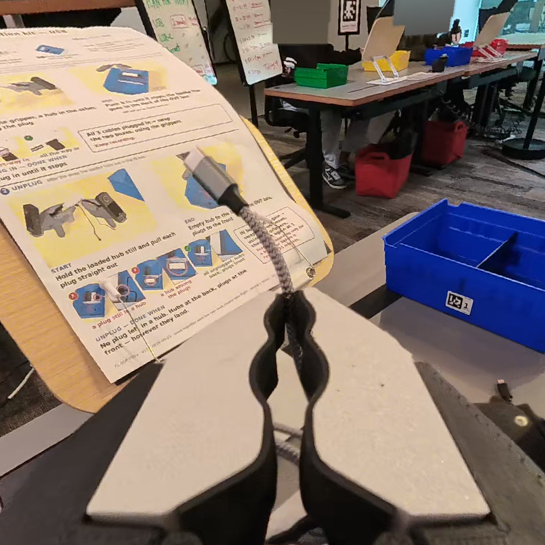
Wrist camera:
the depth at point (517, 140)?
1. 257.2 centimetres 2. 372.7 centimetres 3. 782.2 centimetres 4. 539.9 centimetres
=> 2
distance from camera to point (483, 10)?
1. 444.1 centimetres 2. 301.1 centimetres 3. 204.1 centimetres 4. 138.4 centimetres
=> 1
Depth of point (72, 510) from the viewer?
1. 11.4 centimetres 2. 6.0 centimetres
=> 2
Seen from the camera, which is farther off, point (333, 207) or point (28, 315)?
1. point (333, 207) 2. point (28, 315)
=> 1
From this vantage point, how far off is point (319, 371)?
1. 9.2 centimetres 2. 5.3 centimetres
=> 1
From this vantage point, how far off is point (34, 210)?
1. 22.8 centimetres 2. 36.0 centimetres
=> 2
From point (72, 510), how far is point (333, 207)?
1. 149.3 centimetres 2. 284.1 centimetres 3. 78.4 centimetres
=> 2
